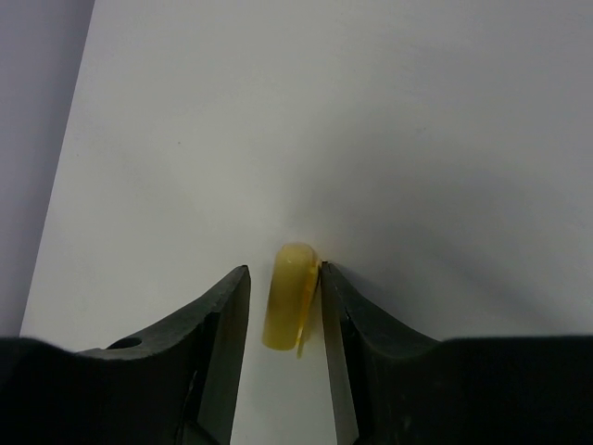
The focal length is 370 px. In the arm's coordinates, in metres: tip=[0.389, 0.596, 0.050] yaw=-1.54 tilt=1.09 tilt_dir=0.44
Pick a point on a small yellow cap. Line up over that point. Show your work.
Small yellow cap: pixel (297, 263)
Going straight down, the gripper lands at: (285, 272)
Gap right in the image: about 0.010 m
Gap up in the image: about 0.004 m
Image right, in the arm's axes = (cos(yaw), sin(yaw)) = (cos(-1.54), sin(-1.54)) = (0.031, -1.000)
Image up, in the arm's axes = (-sin(yaw), cos(yaw)) = (1.000, 0.031)
Move = gap right * image right + gap up * image up = 0.010 * (0.031, -1.000) + 0.004 * (1.000, 0.031) = (0.004, -0.010) m
Goal = tip + move = (0.389, 0.596) + (0.004, -0.010) = (0.393, 0.586) m
Length of the move = sqrt(0.004^2 + (-0.010)^2) = 0.011 m
Lined up to begin with (within 0.02 m)? 0.011 < 0.02, so yes
